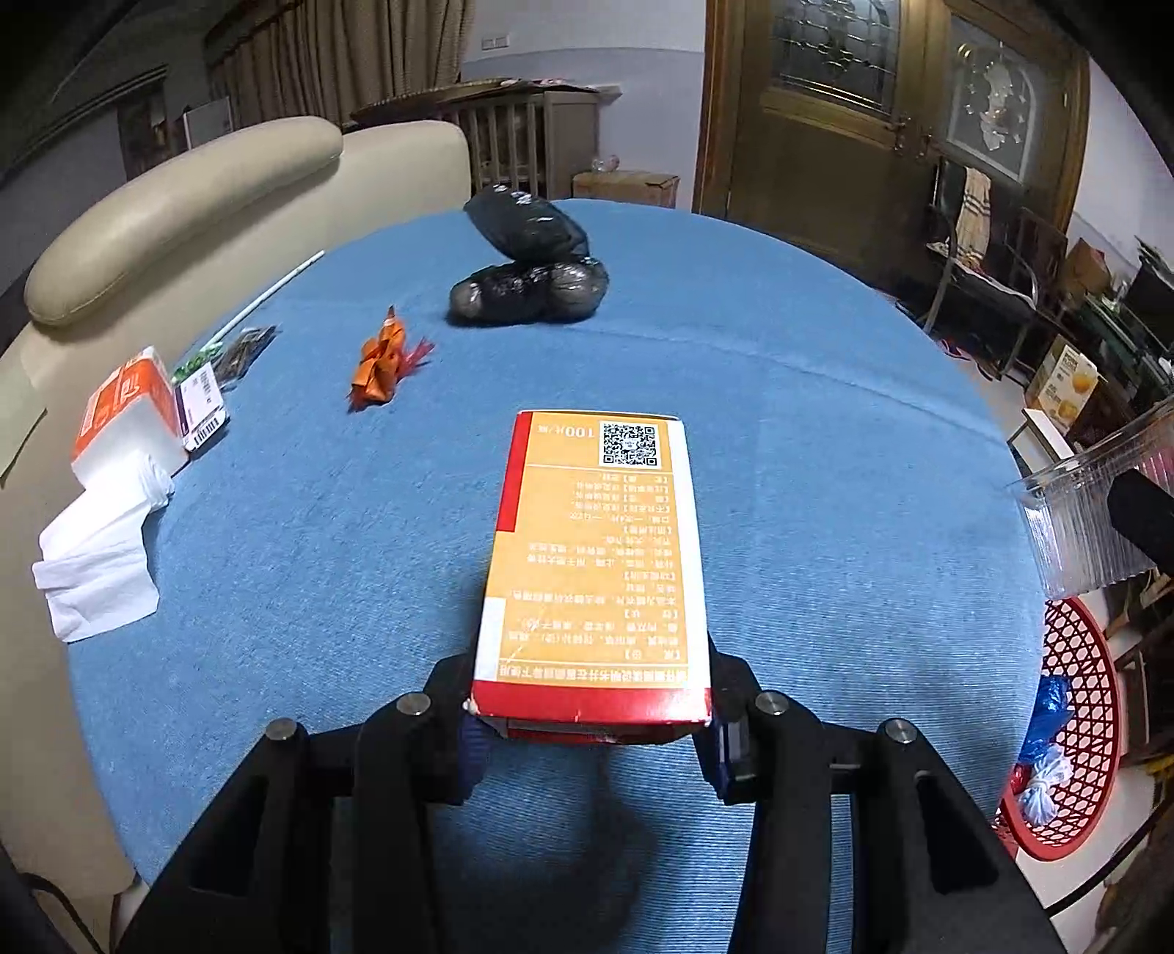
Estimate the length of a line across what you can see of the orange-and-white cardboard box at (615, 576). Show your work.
Real size ≈ 4.5 cm
Opposite edges: (489, 576), (701, 576)
Size in pixels = 701 − 489 = 212 px
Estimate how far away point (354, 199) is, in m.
0.533
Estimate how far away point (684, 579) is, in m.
0.093
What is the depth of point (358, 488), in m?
0.221
